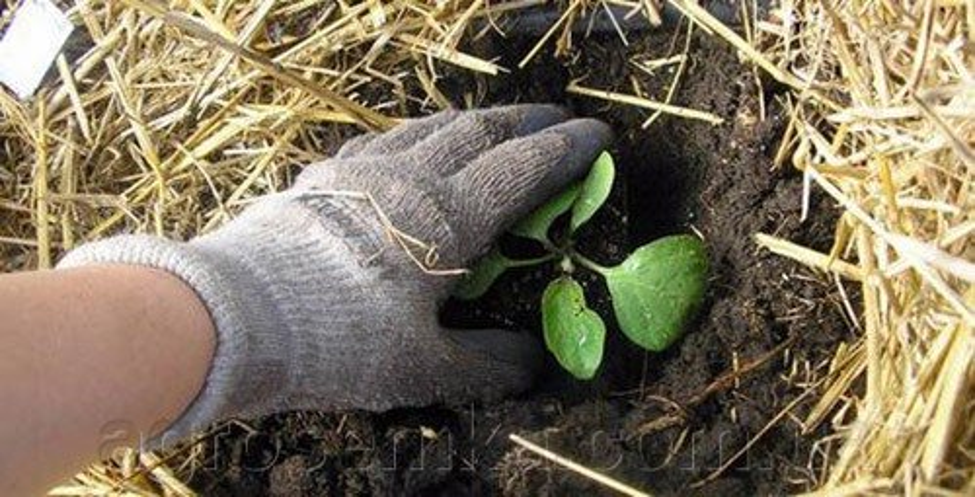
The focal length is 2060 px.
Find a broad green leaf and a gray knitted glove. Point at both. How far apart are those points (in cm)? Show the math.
Broad green leaf: pixel (660, 289), depth ≈ 79.6 cm
Gray knitted glove: pixel (357, 277), depth ≈ 77.9 cm
Gap across the image ≈ 11.6 cm
Depth gap = 79.6 − 77.9 = 1.7 cm
Distance = √(gap across the image² + depth gap²) = √(11.6² + 1.7²) = 11.7 cm
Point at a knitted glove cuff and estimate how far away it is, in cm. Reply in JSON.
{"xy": [227, 318], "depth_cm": 74.1}
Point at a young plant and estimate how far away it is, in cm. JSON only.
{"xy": [630, 283], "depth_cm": 80.6}
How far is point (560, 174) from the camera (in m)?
0.819
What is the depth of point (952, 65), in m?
0.679
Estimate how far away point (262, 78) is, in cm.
87.4
